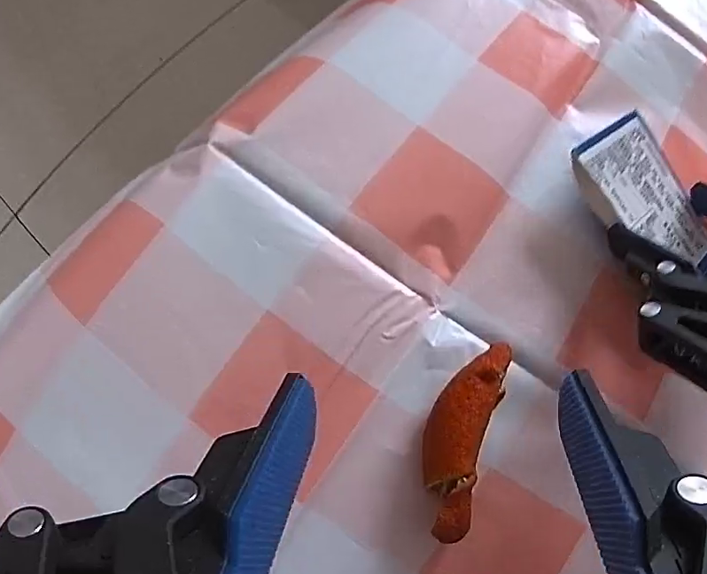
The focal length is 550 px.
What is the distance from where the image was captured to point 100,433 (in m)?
0.20

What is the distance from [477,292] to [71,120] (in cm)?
48.8

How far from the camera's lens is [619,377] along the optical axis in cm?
22.9

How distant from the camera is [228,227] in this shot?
8.88 inches

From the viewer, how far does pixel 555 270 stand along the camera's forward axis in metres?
0.24

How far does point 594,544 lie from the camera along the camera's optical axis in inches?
8.22

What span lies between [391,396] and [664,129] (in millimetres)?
218

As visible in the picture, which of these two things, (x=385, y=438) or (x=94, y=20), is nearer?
(x=385, y=438)

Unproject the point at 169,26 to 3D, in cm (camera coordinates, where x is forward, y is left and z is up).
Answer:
(55.3, 22.2, 29.2)

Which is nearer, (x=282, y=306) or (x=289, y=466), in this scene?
(x=289, y=466)

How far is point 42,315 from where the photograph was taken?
0.21 metres

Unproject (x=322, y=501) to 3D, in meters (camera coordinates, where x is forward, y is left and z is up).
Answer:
(0.204, 0.014, -0.084)

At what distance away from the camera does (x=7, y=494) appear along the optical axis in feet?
0.61

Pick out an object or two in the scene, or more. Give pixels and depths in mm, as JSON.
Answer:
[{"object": "carton", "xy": [643, 191], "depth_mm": 230}, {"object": "orange peel", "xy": [461, 448], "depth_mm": 193}, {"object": "orange-and-white checked tablecloth", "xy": [361, 160], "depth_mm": 241}]

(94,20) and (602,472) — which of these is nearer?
(602,472)

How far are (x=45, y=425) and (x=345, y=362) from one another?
13.1cm

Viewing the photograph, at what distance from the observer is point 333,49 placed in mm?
256

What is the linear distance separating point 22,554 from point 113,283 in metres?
0.17
